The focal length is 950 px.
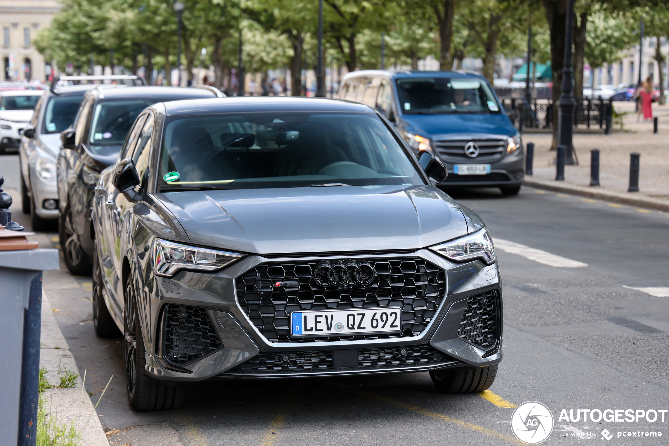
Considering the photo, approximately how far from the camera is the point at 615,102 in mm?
74562

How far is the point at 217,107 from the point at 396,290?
80.8 inches

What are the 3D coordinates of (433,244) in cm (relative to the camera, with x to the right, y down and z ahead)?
(45, 10, 430)

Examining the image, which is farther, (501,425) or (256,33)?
(256,33)

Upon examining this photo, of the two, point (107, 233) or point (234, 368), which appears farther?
point (107, 233)

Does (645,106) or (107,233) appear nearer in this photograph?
(107,233)

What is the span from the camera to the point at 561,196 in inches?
614

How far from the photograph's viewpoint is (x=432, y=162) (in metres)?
5.78

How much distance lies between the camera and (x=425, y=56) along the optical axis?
72812 mm

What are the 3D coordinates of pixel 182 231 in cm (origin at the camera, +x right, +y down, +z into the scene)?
(-70, 4, 434)

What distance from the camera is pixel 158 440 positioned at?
4316mm

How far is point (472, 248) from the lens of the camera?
4449mm

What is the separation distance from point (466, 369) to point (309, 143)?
5.40ft

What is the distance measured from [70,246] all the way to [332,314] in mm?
5208

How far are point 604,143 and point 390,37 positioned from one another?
133ft

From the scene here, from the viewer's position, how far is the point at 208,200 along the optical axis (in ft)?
15.6

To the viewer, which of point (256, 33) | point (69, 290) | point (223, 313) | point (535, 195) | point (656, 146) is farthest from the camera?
point (256, 33)

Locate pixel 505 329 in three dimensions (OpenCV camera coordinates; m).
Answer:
(1.18, 0.73, 6.52)

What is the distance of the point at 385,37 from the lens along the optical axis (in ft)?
218

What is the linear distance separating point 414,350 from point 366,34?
174ft

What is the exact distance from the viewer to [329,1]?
34.4 m

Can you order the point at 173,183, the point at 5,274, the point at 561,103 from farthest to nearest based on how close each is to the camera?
the point at 561,103, the point at 173,183, the point at 5,274

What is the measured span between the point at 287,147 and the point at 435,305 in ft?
5.37
